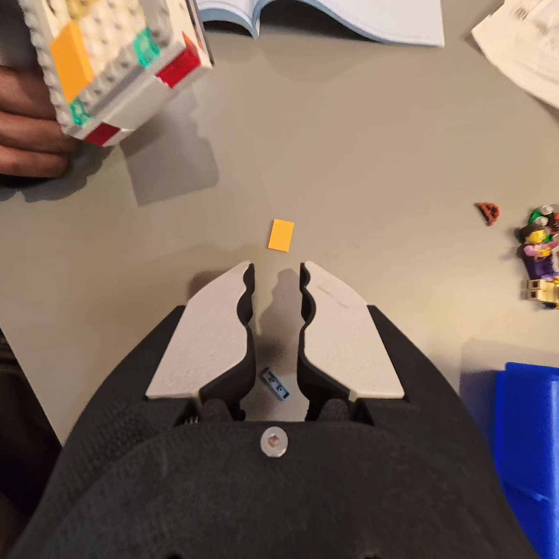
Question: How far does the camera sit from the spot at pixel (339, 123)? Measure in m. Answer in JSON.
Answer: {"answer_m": 0.204}

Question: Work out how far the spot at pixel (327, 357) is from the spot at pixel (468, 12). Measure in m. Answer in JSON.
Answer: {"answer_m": 0.359}

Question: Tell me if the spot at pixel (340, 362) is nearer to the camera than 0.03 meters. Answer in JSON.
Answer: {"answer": false}

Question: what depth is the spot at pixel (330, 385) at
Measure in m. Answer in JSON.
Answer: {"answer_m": 0.066}

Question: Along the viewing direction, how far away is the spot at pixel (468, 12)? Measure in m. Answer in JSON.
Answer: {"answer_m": 0.225}

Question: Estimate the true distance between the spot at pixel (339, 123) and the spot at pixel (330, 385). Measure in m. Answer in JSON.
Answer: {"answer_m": 0.219}

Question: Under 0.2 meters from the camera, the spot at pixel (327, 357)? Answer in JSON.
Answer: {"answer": true}

